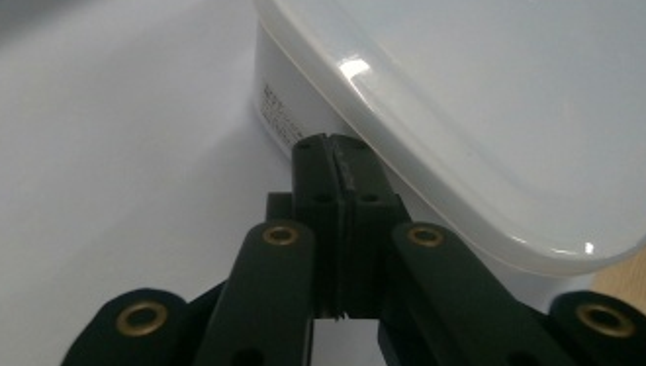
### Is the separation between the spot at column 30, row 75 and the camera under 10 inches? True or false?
True.

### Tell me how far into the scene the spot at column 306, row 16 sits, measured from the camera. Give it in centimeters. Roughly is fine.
Close to 10 centimeters.

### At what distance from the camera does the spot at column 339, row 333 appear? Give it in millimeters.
131 millimeters or so.

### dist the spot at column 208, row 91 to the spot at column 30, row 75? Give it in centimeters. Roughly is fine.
Roughly 6 centimeters.

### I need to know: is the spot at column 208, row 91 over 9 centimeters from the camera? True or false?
True.

